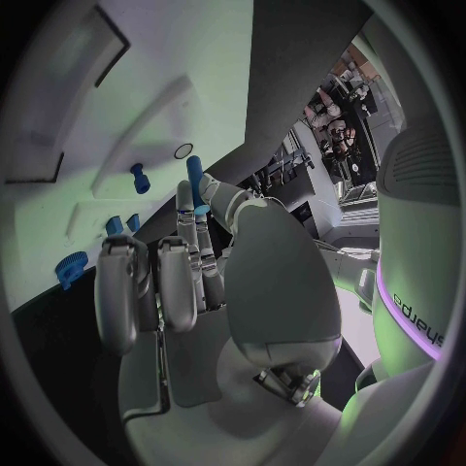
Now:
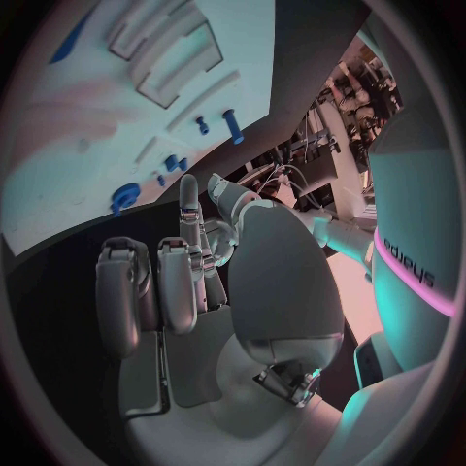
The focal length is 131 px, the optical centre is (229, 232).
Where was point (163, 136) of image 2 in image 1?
[89, 200]
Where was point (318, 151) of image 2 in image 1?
[295, 171]
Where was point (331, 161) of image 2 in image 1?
[307, 179]
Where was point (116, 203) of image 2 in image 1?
[61, 276]
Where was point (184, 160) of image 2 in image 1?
[135, 217]
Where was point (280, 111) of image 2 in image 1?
[257, 137]
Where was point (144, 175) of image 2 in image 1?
[87, 241]
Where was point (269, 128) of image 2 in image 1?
[245, 158]
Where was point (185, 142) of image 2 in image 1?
[128, 198]
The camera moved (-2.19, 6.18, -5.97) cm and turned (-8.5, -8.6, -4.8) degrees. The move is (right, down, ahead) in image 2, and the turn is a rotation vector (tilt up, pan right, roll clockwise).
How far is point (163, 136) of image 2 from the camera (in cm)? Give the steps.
Match in image 1: (89, 200)
Lens distortion: too large to triangulate
Estimated depth ≈ 15.2 cm
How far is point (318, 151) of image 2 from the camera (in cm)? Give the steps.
Match in image 1: (295, 171)
Lens distortion: too large to triangulate
Estimated depth ≈ 117.8 cm
